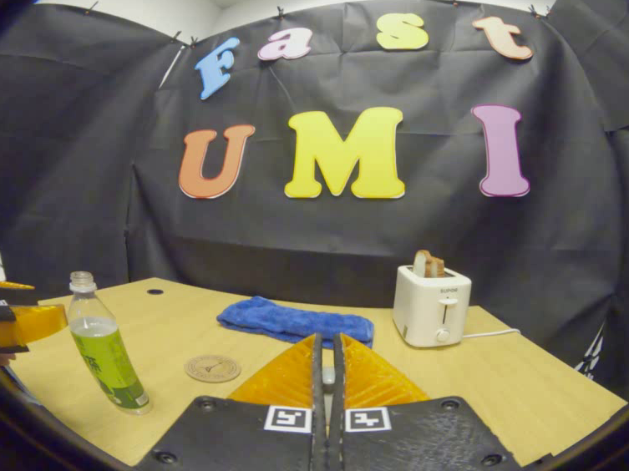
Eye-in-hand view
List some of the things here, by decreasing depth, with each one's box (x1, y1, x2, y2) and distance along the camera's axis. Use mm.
1. blue letter: [195, 37, 240, 100], 1032 mm
2. pink letter: [257, 28, 312, 61], 934 mm
3. orange letter: [179, 124, 255, 199], 903 mm
4. yellow letter: [376, 13, 429, 49], 806 mm
5. yellow letter: [285, 107, 405, 199], 771 mm
6. pink letter: [472, 104, 530, 197], 622 mm
7. blue towel: [217, 296, 373, 348], 579 mm
8. white toaster: [393, 266, 471, 347], 465 mm
9. round wooden coaster: [185, 355, 241, 382], 340 mm

